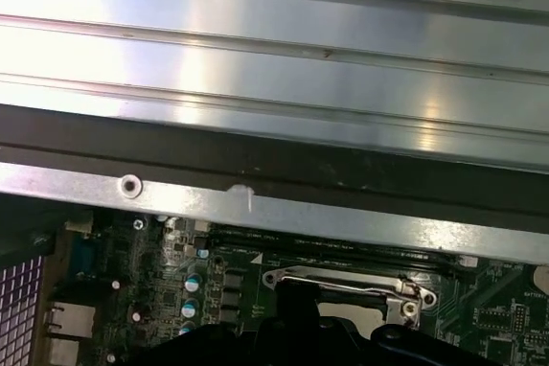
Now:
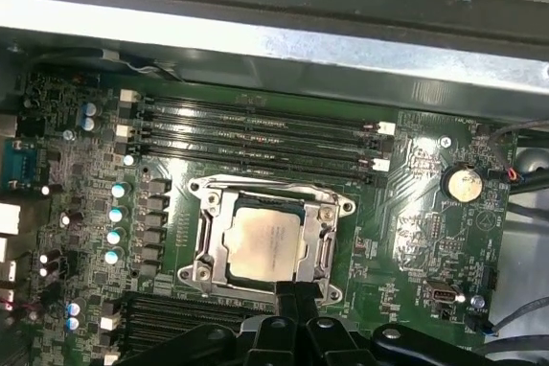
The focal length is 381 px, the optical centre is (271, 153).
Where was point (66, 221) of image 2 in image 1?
[137, 318]
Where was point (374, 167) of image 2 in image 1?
[461, 262]
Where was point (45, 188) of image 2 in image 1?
[116, 282]
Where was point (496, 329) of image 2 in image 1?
out of view
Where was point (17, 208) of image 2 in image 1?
[92, 310]
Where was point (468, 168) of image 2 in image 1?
out of view
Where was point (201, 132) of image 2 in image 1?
hidden
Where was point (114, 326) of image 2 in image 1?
out of view
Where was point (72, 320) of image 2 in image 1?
out of view
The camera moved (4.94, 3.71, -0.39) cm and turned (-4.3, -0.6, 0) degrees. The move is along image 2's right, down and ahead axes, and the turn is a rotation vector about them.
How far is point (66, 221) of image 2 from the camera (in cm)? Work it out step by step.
Same point in image 1: (137, 318)
Lens distortion: small
Corrected for the turn = (137, 318) rotated by (4.3, 0.6, 0) degrees = (145, 285)
Parallax in x = 145 - 66 = 79 px
Pixels from centre = 145 - 271 = -126 px
Depth = (focal length * move right - pixels from centre * move ahead) / parallax = (381 * 4.94 - (-126) * (-0.39)) / 79 = (1882.14 - 49.14) / 79 = 1833 / 79 = 23.2 cm
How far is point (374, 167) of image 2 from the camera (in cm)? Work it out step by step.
Same point in image 1: (461, 262)
Lens distortion: small
Corrected for the turn = (461, 262) rotated by (4.3, 0.6, 0) degrees = (462, 232)
Parallax in x = 462 - 374 = 88 px
Pixels from centre = 462 - 271 = 191 px
Depth = (focal length * move right - pixels from centre * move ahead) / parallax = (381 * 4.94 - 191 * (-0.39)) / 88 = (1882.14 - (-74.49)) / 88 = 1956.63 / 88 = 22.2 cm
